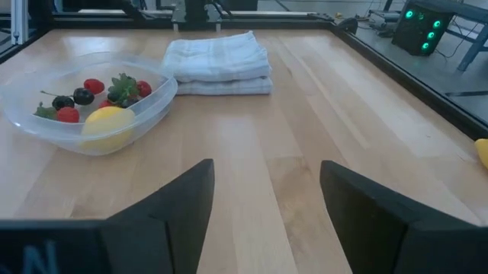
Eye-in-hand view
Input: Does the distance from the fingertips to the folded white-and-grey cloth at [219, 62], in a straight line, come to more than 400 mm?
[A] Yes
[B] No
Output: [B] No
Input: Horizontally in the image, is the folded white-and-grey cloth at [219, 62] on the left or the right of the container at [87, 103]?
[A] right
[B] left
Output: [A] right
